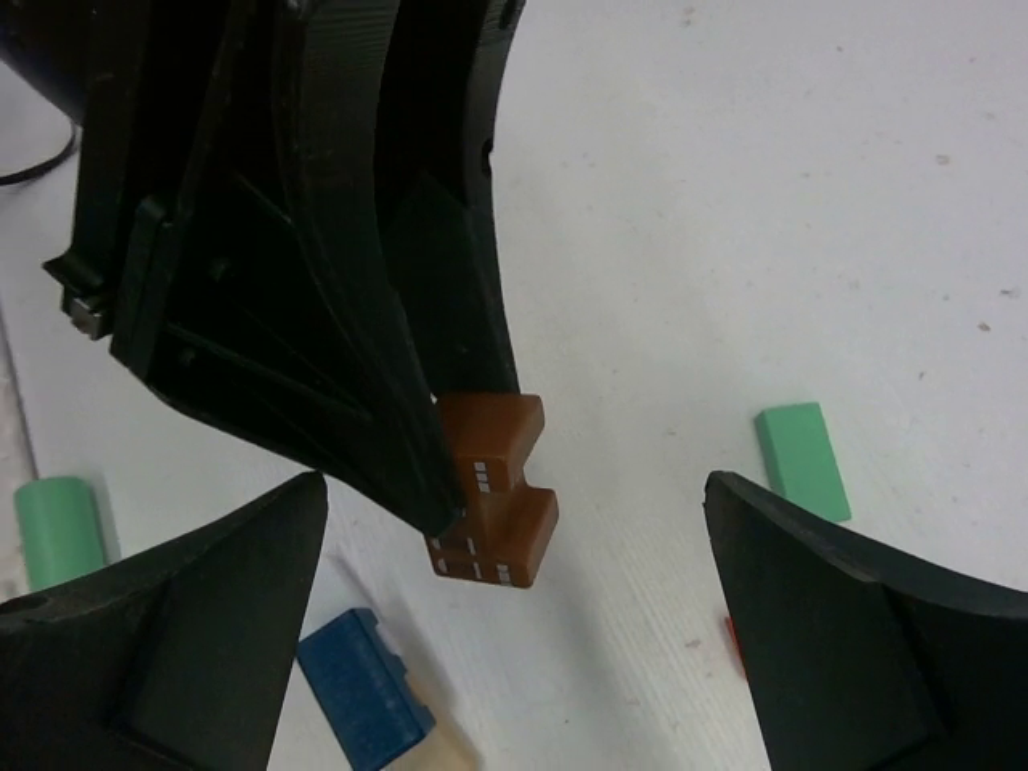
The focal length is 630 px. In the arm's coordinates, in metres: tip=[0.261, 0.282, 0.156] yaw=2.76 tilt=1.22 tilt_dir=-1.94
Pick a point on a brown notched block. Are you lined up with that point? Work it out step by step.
Brown notched block: at (498, 545)
Going straight down, the gripper lands at: (523, 484)
Error right in the picture ≈ -0.007 m
Error up in the picture ≈ -0.014 m
Picture right, in the arm's axes = (cos(yaw), sin(yaw)) = (cos(2.76), sin(2.76)) = (-0.928, 0.372)
Picture up, in the arm's axes = (-sin(yaw), cos(yaw)) = (-0.372, -0.928)
Move = error right × picture right + error up × picture up = -0.007 × (-0.928, 0.372) + (-0.014) × (-0.372, -0.928) = (0.012, 0.010) m
Target = tip + move = (0.261, 0.282) + (0.012, 0.010) = (0.273, 0.292) m
Length of the move = √(0.012² + 0.010²) = 0.016 m
Lined up (within 0.02 m)? 0.016 < 0.02, so yes
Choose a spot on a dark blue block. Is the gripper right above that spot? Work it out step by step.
Dark blue block: at (358, 683)
Going straight down, the gripper lands at: (523, 484)
Error right in the picture ≈ -0.070 m
Error up in the picture ≈ -0.057 m
Picture right, in the arm's axes = (cos(yaw), sin(yaw)) = (cos(2.76), sin(2.76)) = (-0.928, 0.372)
Picture up, in the arm's axes = (-sin(yaw), cos(yaw)) = (-0.372, -0.928)
Move = error right × picture right + error up × picture up = -0.070 × (-0.928, 0.372) + (-0.057) × (-0.372, -0.928) = (0.086, 0.027) m
Target = tip + move = (0.261, 0.282) + (0.086, 0.027) = (0.347, 0.309) m
Length of the move = √(0.086² + 0.027²) = 0.090 m
Lined up (within 0.02 m)? 0.090 ≥ 0.02, so no
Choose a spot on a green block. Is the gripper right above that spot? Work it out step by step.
Green block: at (800, 465)
Going straight down, the gripper lands at: (523, 484)
Error right in the picture ≈ 0.127 m
Error up in the picture ≈ 0.036 m
Picture right, in the arm's axes = (cos(yaw), sin(yaw)) = (cos(2.76), sin(2.76)) = (-0.928, 0.372)
Picture up, in the arm's axes = (-sin(yaw), cos(yaw)) = (-0.372, -0.928)
Move = error right × picture right + error up × picture up = 0.127 × (-0.928, 0.372) + 0.036 × (-0.372, -0.928) = (-0.131, 0.014) m
Target = tip + move = (0.261, 0.282) + (-0.131, 0.014) = (0.130, 0.296) m
Length of the move = √((-0.131)² + 0.014²) = 0.132 m
Lined up (within 0.02 m)? 0.132 ≥ 0.02, so no
